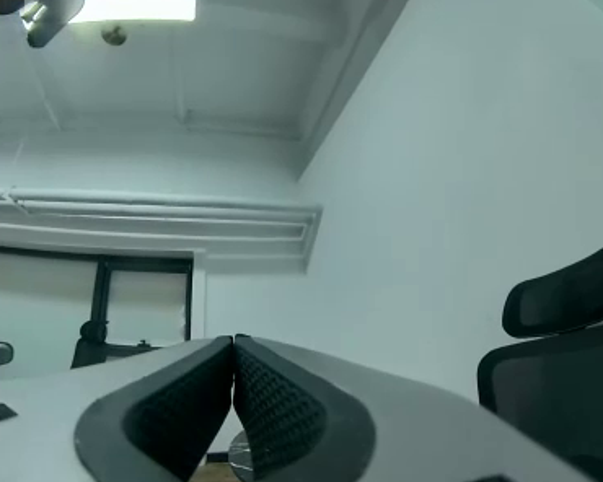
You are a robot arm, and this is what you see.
depth reading for the spot at pixel (222,171): 2.30 meters
nearest to cam (the spot at pixel (372,109)|the spot at pixel (272,145)): the spot at pixel (372,109)
depth reading for the spot at pixel (264,259): 2.29 meters
the spot at pixel (217,210) camera depth: 1.88 meters
the spot at pixel (74,298) distance from viewpoint: 1.71 meters
